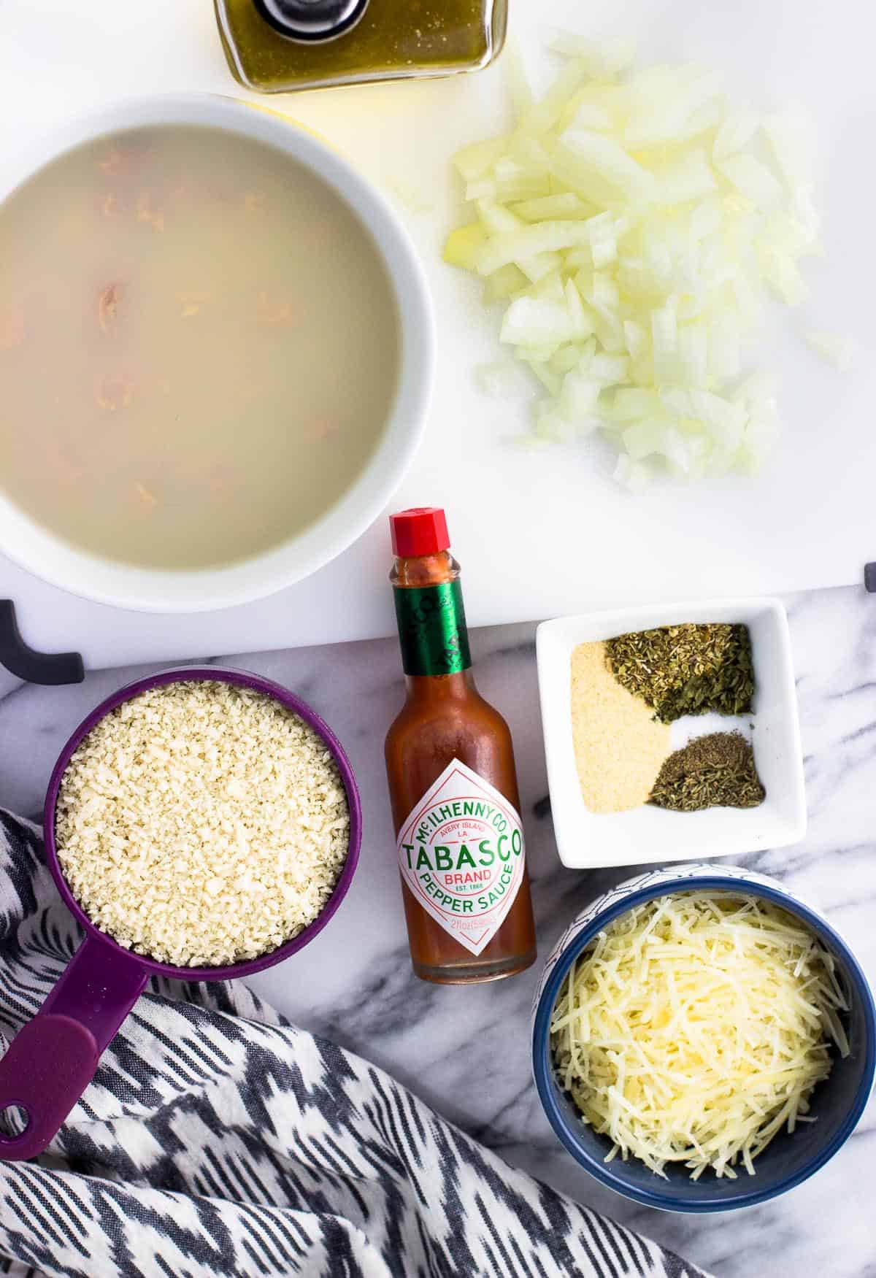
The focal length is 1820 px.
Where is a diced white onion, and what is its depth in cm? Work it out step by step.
Location: (641, 258)
Endpoints: (591, 40), (690, 476)
Span in the image = √((690 − 591)² + (476 − 40)²) = 447 px
Actual span ≈ 13.1 cm
Distance from the camera = focal length × actual span ÷ span in the image = 1820 × 13.1 ÷ 447 = 53.3 cm
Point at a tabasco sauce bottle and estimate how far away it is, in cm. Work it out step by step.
Location: (452, 779)
Endpoints: (417, 512), (479, 979)
Span in the image = √((479 − 417)² + (979 − 512)²) = 471 px
Actual span ≈ 13.9 cm
Distance from the camera = focal length × actual span ÷ span in the image = 1820 × 13.9 ÷ 471 = 53.7 cm
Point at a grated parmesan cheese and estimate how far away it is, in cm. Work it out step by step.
Location: (697, 1030)
Endpoints: (579, 1107), (823, 949)
Span in the image = √((823 − 579)² + (1107 − 949)²) = 291 px
Actual span ≈ 8.7 cm
Distance from the camera = focal length × actual span ÷ span in the image = 1820 × 8.7 ÷ 291 = 54.4 cm
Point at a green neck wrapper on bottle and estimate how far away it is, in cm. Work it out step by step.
Location: (432, 629)
Endpoints: (425, 585), (440, 674)
Span in the image = √((440 − 425)² + (674 − 585)²) = 90 px
Actual span ≈ 2.6 cm
Distance from the camera = focal length × actual span ÷ span in the image = 1820 × 2.6 ÷ 90 = 52.6 cm
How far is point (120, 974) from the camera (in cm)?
53.1
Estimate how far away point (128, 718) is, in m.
0.535
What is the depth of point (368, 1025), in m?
0.581
